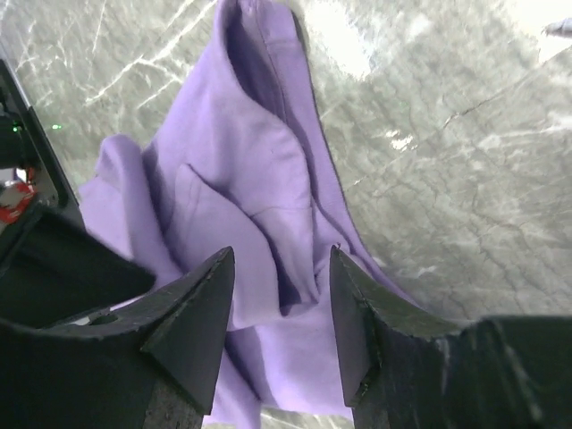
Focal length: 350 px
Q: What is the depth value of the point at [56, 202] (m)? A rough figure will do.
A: 0.41
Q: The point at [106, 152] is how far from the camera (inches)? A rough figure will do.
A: 9
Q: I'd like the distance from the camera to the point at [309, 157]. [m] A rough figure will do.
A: 0.19
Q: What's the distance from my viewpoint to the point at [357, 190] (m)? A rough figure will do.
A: 0.17
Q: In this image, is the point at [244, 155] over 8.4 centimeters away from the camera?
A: yes
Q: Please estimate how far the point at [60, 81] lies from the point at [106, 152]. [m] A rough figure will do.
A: 0.18
